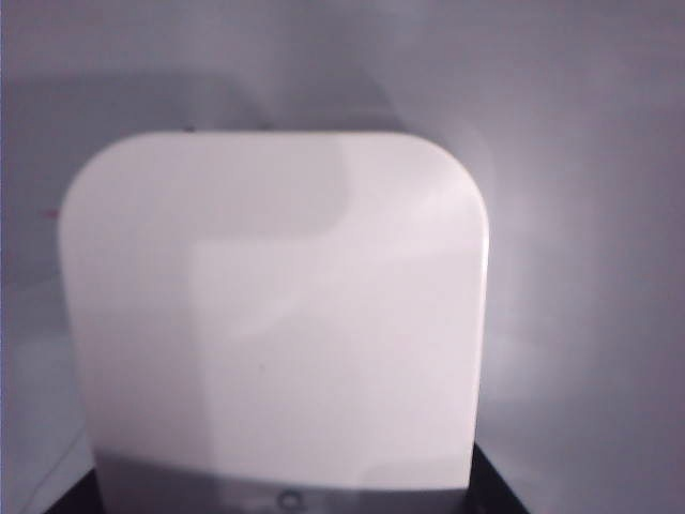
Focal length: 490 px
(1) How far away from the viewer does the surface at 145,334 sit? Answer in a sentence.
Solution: Seen from the camera, the surface at 145,334 lies at a depth of 6.9 centimeters.
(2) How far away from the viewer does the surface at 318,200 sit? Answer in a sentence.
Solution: Seen from the camera, the surface at 318,200 lies at a depth of 6.6 centimeters.
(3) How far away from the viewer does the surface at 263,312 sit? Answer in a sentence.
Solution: Seen from the camera, the surface at 263,312 lies at a depth of 6.9 centimeters.
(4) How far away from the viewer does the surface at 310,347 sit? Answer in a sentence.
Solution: Seen from the camera, the surface at 310,347 lies at a depth of 7.0 centimeters.
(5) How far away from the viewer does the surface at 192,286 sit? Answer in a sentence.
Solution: Seen from the camera, the surface at 192,286 lies at a depth of 6.7 centimeters.
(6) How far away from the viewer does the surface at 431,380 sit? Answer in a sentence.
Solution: Seen from the camera, the surface at 431,380 lies at a depth of 7.2 centimeters.
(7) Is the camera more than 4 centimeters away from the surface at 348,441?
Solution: yes
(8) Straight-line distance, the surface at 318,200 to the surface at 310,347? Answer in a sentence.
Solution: Measured point to point, the surface at 318,200 and the surface at 310,347 are 2.1 centimeters apart.
